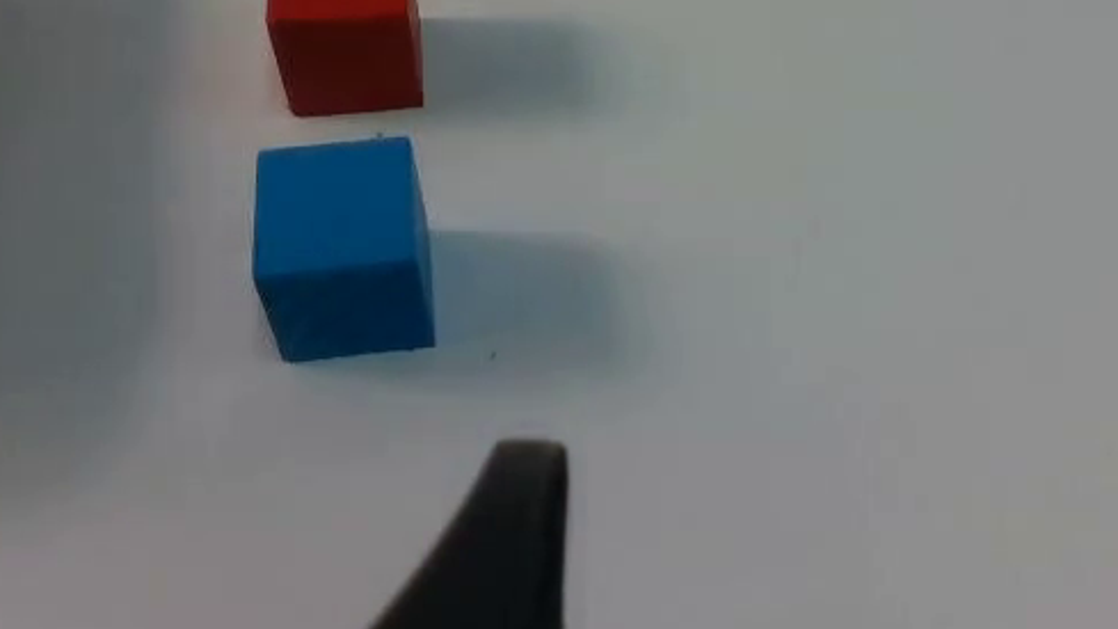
* **required jaw opening for the blue cube @ x=341, y=248:** 2.0 inches
